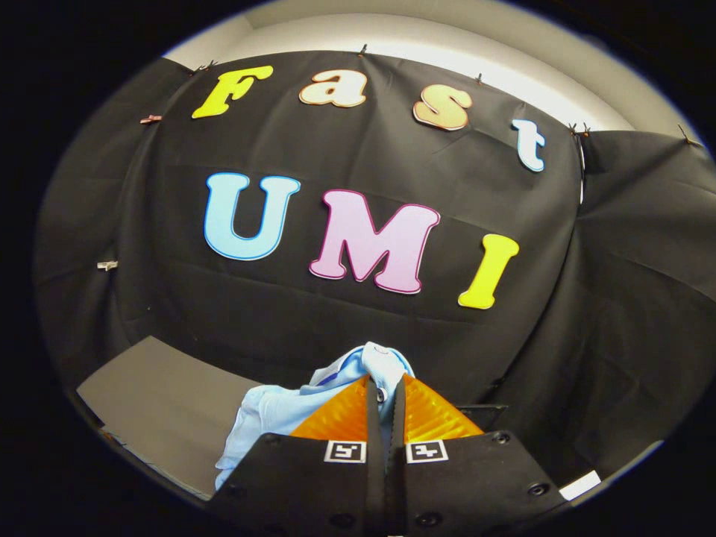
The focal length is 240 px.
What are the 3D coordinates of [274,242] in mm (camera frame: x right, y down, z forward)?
(-260, -92, 728)

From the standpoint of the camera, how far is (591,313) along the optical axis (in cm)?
53.9

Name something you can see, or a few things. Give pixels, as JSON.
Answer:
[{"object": "small white scrap", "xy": [579, 484]}, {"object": "light blue garment", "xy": [265, 418]}]

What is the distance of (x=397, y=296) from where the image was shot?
2.498ft

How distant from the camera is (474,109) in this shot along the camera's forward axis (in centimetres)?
60.1

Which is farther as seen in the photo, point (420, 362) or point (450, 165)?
point (420, 362)

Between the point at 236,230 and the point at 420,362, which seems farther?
the point at 420,362

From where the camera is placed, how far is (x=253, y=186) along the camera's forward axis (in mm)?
682

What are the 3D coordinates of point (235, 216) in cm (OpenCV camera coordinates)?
(-39.9, -19.2, 70.4)

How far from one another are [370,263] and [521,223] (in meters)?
0.544

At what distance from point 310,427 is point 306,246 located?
685mm

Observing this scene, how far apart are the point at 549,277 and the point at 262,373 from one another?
1.204 metres

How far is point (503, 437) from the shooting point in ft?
0.175

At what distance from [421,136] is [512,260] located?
56.3 centimetres

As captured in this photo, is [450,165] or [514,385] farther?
[514,385]

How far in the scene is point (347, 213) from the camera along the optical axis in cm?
70.9

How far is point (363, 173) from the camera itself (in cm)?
67.8

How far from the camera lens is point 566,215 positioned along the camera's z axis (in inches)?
26.29
